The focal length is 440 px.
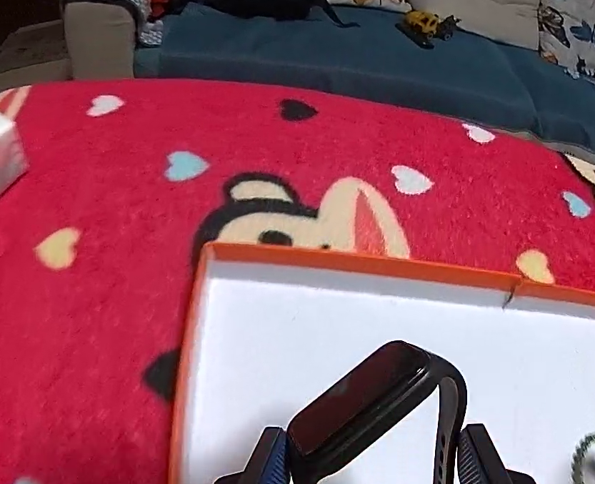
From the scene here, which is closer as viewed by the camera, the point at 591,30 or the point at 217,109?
the point at 217,109

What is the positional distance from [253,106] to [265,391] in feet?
0.783

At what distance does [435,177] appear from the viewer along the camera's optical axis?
1.081ft

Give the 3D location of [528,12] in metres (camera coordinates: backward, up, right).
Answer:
(-1.375, 0.945, 0.830)

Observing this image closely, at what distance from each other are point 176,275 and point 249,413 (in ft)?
0.308

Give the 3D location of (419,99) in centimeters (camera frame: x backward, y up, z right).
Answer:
(-106.9, 37.8, 29.9)

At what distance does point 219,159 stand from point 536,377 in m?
0.263

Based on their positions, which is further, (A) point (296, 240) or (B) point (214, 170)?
(B) point (214, 170)

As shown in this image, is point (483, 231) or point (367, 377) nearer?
point (367, 377)

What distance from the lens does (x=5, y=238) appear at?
0.849 feet

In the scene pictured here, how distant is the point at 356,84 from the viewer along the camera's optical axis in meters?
1.041

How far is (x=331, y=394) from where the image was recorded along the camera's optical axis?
127 millimetres

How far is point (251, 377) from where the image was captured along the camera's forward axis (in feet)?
0.709

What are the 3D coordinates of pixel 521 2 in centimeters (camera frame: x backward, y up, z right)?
(-135.9, 97.5, 79.3)

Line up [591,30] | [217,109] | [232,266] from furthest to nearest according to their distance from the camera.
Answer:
[591,30], [217,109], [232,266]

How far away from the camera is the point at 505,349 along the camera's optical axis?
0.793ft

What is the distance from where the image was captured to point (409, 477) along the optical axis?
0.192 metres

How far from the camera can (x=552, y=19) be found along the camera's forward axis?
4.402ft

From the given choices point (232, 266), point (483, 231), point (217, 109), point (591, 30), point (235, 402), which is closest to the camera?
point (235, 402)

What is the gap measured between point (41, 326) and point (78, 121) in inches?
7.40

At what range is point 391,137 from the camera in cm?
35.2

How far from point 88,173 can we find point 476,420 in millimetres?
308

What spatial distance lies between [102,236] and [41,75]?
174.6 centimetres
